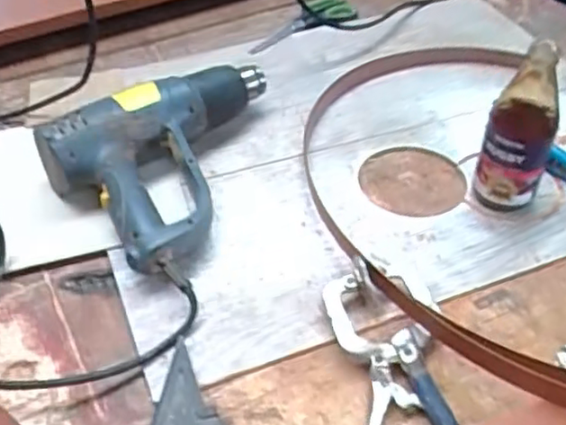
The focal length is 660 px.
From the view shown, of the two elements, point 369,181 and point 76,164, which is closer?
point 76,164

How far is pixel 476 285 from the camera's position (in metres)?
0.583

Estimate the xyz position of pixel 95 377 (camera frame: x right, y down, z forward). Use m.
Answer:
(-0.145, 0.128, 0.508)

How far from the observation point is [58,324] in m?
0.565

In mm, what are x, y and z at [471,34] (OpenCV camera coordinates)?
(261, -247, 905)

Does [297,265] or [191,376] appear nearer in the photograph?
[191,376]

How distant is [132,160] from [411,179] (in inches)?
11.31

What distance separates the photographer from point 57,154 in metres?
0.619

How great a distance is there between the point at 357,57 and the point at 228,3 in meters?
0.226

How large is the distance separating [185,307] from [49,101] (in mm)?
339

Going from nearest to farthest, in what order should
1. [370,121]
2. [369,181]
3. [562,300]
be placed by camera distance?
1. [562,300]
2. [369,181]
3. [370,121]

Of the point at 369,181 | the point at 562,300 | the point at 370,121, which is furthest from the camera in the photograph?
the point at 370,121

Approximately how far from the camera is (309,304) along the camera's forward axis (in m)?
0.574

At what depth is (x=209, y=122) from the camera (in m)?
0.718

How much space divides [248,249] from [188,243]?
6.2 centimetres

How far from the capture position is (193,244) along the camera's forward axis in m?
0.590

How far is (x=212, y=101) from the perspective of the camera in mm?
708

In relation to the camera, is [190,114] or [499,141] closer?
[499,141]

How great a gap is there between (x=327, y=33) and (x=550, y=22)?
0.303 m

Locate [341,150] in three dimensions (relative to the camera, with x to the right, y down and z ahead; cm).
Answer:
(6.4, -6.8, 72.0)

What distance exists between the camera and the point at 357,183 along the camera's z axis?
26.86 inches

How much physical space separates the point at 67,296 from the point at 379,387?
0.289 metres

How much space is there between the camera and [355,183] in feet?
2.240
